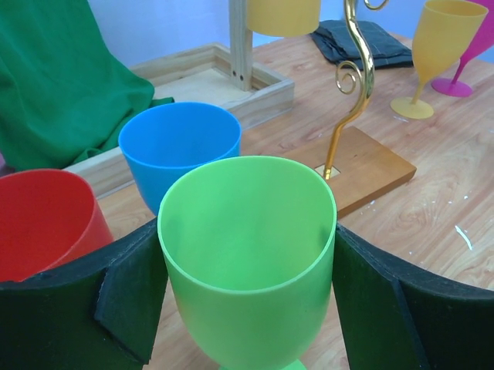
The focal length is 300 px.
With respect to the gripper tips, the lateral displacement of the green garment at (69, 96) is 243 millimetres left.
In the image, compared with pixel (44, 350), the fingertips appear higher.
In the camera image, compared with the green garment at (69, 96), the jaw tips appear lower.
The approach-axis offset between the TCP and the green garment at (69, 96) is 254 millimetres.
